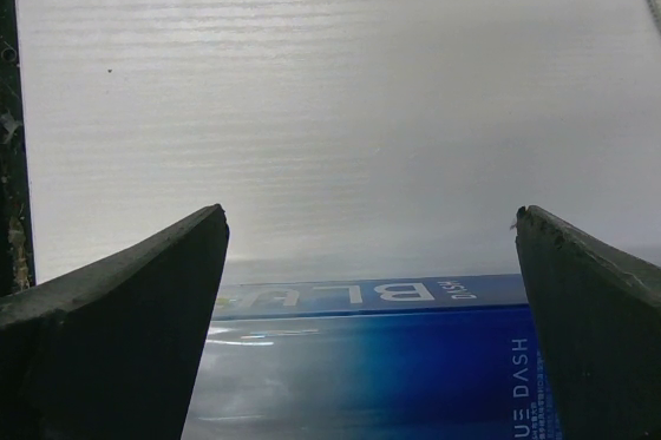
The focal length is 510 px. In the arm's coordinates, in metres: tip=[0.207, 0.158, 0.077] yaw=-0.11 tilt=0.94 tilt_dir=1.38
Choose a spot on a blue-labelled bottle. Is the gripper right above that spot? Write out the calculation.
Blue-labelled bottle: at (385, 345)
Where the gripper would land: (353, 206)
Error right in the image ≈ 0.007 m
Error up in the image ≈ -0.044 m
Image right, in the arm's axes = (cos(yaw), sin(yaw)) = (cos(-0.11), sin(-0.11)) = (0.994, -0.110)
Image up, in the arm's axes = (-sin(yaw), cos(yaw)) = (0.110, 0.994)
Move = error right * image right + error up * image up = 0.007 * (0.994, -0.110) + (-0.044) * (0.110, 0.994) = (0.002, -0.045) m
New position = tip + move = (0.207, 0.158) + (0.002, -0.045) = (0.209, 0.113) m
Length of the move = sqrt(0.002^2 + (-0.045)^2) = 0.045 m
Lined up (within 0.02 m)? 0.045 >= 0.02, so no
